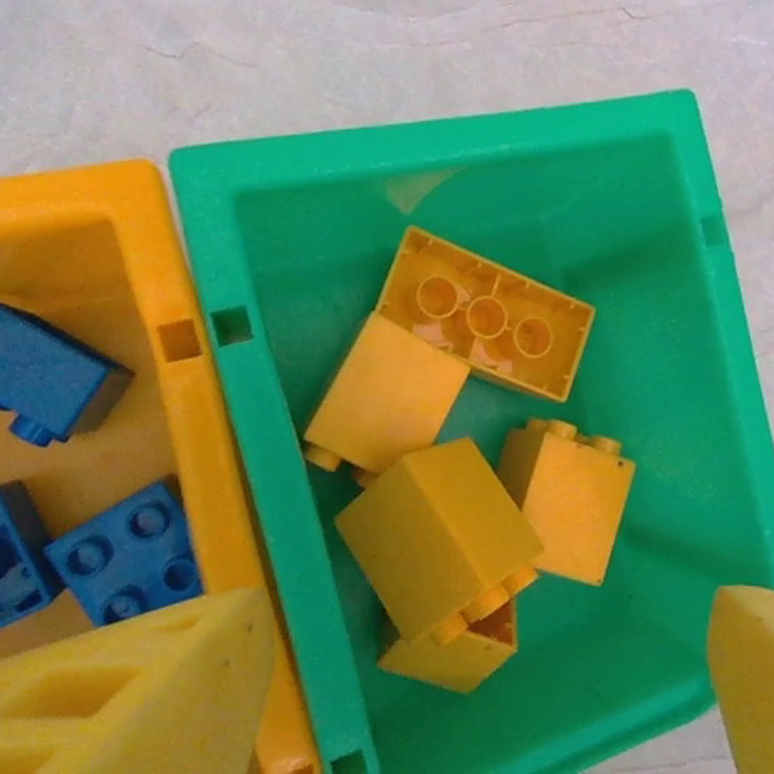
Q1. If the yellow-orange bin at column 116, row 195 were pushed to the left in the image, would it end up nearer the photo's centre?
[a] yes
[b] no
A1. [b]

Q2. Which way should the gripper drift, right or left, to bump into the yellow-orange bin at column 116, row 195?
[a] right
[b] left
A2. [b]

